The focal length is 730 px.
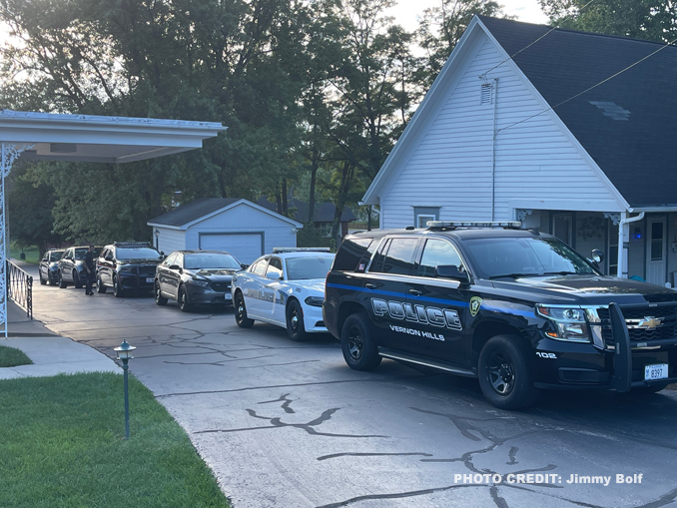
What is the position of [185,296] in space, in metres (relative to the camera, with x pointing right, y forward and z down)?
(-4.15, 19.69, 1.16)

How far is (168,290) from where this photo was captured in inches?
844

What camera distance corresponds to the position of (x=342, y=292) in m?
11.0

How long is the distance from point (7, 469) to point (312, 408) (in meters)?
3.41

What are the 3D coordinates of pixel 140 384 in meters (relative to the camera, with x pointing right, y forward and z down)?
(-2.62, 9.59, 1.73)

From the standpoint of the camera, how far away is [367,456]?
653 cm

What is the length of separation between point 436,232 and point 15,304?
14967 millimetres

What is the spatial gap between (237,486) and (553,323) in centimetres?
369

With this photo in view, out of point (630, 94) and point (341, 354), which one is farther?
point (630, 94)

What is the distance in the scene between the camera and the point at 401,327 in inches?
382

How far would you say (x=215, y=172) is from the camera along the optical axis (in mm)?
36656

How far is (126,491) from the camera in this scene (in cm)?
554

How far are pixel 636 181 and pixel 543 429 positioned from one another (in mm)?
9949

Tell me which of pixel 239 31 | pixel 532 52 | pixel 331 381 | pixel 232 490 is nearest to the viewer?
pixel 232 490

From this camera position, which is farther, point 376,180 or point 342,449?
point 376,180

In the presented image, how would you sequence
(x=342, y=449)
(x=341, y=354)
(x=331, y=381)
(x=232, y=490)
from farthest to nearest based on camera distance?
(x=341, y=354)
(x=331, y=381)
(x=342, y=449)
(x=232, y=490)

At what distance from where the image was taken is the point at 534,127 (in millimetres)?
17828

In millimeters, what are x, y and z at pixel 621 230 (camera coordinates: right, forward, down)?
(5955, 15289, -504)

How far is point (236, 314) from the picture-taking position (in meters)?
16.5

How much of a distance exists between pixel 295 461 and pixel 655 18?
33511 millimetres

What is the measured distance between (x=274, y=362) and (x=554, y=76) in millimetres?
11179

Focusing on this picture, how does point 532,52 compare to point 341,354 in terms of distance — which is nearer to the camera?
point 341,354

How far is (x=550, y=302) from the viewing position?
761 cm
